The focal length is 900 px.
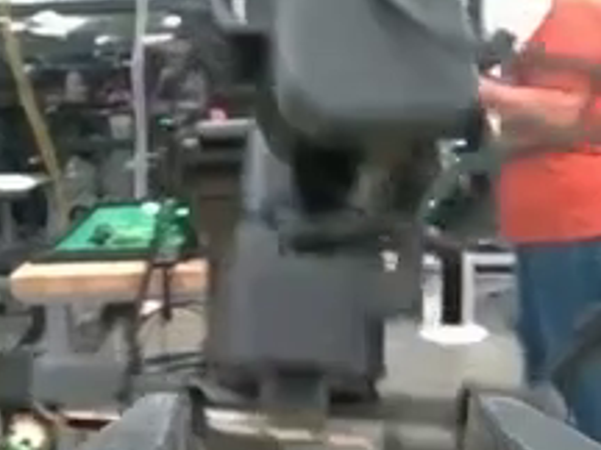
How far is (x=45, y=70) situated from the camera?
4857 millimetres

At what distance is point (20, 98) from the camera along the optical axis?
4788mm

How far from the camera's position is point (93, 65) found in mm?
4909

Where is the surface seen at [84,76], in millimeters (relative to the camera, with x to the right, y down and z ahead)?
(-1173, -800, 4864)

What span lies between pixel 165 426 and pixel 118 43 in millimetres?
5125

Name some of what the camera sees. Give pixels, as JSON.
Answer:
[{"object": "orange shirt", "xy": [563, 193]}]

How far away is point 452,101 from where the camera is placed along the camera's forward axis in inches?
10.69

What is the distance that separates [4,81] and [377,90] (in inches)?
191.90

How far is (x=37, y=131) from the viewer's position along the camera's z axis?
4.786m

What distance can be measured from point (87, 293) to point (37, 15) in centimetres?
326.1

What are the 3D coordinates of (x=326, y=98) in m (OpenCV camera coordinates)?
(0.007, -0.037, 0.269)

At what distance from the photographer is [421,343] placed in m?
0.292

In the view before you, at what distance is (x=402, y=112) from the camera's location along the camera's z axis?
270mm

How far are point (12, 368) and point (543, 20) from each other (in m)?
1.709

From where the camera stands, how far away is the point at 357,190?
304mm
